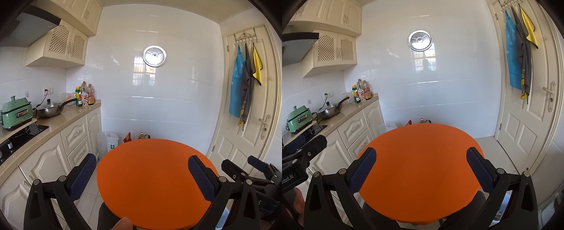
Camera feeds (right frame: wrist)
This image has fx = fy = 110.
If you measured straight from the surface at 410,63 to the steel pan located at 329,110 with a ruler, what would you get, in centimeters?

109.2 centimetres.

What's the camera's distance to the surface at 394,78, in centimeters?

134.6 centimetres.

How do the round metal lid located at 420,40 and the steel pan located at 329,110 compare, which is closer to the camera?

The steel pan.

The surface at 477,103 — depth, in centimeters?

136.7 centimetres.

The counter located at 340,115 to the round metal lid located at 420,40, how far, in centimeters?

125.4 centimetres.

